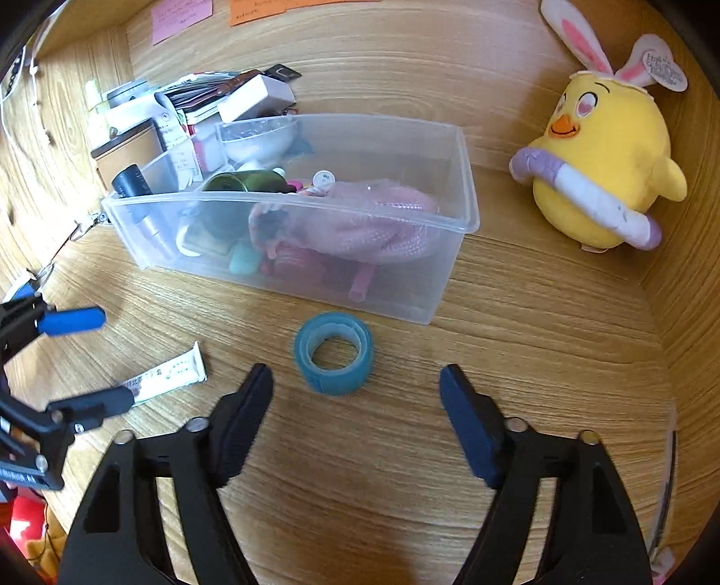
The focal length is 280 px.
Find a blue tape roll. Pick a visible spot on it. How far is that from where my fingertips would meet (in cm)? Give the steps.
Where the fingertips would meet: at (357, 375), depth ≈ 12.9 cm
Blue tape roll: at (343, 380), depth ≈ 12.3 cm
Ahead = object depth - fingertip depth = 12.3 - 12.9 = -0.6 cm
Right of the fingertips ≈ -0.7 cm
Down from the fingertips ≈ 0.1 cm
Distance = sqrt(ahead^2 + right^2 + down^2) = sqrt((-0.6)^2 + (-0.7)^2 + 0.1^2) = 0.9 cm
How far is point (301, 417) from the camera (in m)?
0.124
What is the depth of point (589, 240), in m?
0.172
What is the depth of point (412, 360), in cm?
14.3
